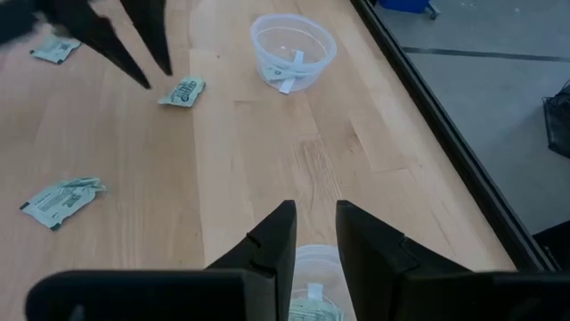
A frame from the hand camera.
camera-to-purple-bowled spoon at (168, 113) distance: not visible
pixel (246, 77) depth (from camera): 37.1 centimetres
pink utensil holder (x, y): not in frame
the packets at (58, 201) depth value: 23.4 centimetres
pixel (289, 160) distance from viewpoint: 31.1 centimetres
